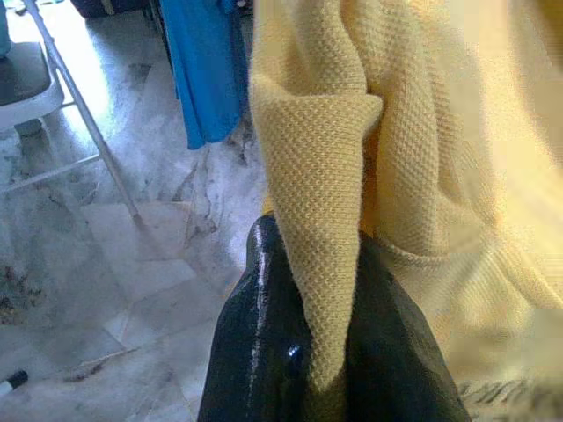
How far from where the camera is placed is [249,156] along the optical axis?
44.55 inches

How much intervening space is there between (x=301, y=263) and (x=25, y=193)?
1211 millimetres

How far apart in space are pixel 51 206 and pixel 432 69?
114.1 centimetres

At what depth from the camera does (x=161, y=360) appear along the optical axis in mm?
775

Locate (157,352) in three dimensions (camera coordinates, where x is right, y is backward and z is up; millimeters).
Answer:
(-277, -783, -318)

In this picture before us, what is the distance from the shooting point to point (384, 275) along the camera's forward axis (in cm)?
6.5

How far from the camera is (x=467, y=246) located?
0.301 feet

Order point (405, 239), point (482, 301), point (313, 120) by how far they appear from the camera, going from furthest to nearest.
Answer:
point (482, 301), point (405, 239), point (313, 120)

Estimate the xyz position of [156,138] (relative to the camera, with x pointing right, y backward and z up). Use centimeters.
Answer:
(-42.0, -117.5, 23.6)

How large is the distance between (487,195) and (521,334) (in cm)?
4.9

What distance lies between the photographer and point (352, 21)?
6.6 cm

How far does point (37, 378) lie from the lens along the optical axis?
764mm

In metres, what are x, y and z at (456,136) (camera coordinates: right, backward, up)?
(0.040, -0.082, 0.017)

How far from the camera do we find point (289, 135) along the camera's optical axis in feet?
0.200

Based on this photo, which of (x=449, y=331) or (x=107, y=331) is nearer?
(x=449, y=331)

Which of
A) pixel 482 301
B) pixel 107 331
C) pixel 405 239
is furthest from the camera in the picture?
pixel 107 331

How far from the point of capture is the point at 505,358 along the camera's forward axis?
11.8cm

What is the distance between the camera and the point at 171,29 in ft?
2.225

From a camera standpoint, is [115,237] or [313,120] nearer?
[313,120]

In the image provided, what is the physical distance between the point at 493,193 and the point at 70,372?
91.6 centimetres

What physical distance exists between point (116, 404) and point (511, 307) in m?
0.834

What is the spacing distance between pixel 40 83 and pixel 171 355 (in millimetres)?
637

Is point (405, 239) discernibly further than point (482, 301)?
No
